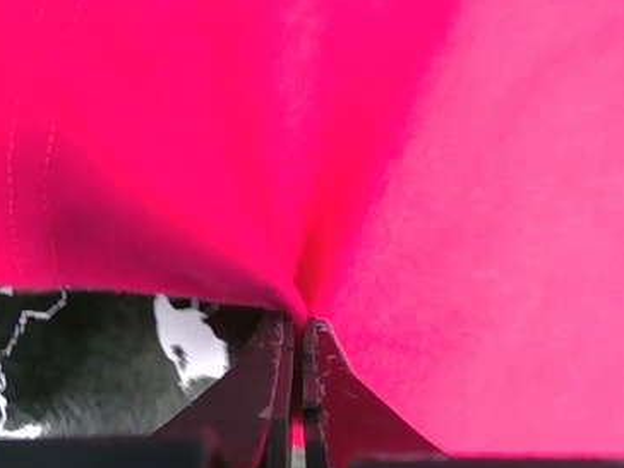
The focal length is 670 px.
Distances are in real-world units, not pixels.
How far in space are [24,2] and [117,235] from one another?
54 mm

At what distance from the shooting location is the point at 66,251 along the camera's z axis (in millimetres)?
152

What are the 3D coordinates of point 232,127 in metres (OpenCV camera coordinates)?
(-0.020, -0.026, 0.166)

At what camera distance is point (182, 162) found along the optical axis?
0.160 meters

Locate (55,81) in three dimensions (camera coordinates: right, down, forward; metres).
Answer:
(-0.056, -0.033, 0.145)

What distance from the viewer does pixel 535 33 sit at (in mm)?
207

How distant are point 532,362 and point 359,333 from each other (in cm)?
7.5

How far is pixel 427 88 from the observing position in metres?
0.191

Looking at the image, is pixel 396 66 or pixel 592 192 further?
pixel 592 192

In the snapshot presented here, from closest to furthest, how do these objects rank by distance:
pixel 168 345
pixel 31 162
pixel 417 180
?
pixel 31 162
pixel 168 345
pixel 417 180

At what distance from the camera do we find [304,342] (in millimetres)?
126

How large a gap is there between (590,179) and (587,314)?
0.050 meters

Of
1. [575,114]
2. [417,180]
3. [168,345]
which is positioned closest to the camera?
[168,345]

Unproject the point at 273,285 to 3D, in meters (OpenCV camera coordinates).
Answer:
(-0.010, 0.013, 0.171)

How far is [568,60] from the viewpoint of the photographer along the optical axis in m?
0.216

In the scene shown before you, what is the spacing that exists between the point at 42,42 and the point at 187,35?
1.28 inches

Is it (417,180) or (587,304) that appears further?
(587,304)

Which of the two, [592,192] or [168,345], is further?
[592,192]

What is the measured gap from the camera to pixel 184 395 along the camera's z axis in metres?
0.173

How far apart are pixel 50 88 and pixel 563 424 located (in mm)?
204

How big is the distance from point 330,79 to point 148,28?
4.9 cm

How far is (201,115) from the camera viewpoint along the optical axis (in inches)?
6.36

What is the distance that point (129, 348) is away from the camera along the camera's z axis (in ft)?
0.536
